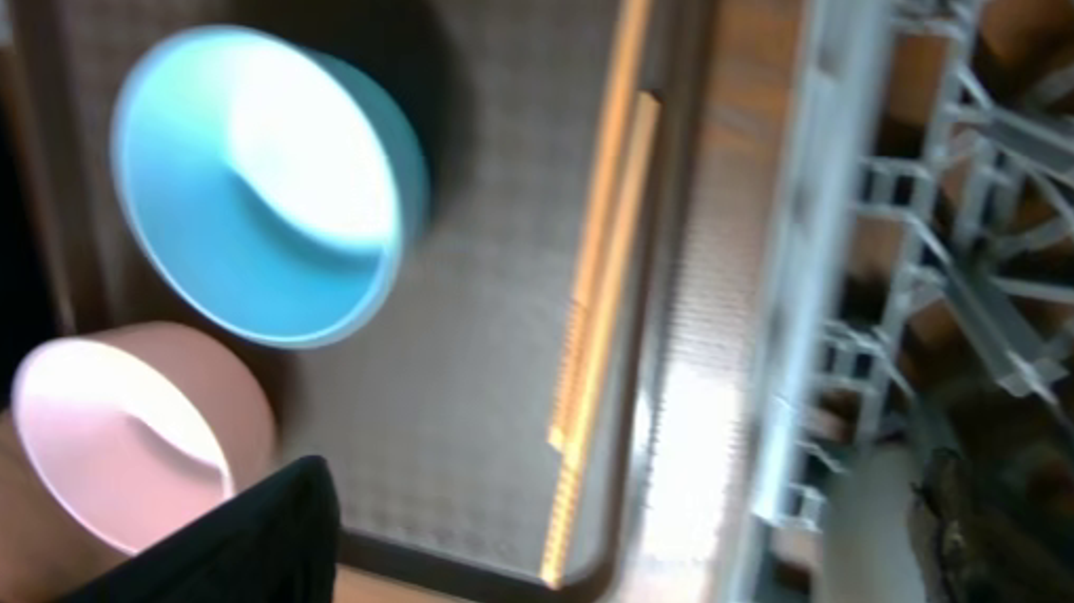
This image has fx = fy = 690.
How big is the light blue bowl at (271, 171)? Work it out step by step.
True size ≈ 12.5 cm
Edges: (116, 106), (400, 256)
Size in pixels = √((400 − 116)² + (256 − 106)²) = 321 px
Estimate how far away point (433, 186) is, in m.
0.29
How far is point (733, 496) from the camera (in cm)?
30.3
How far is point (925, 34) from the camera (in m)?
0.22
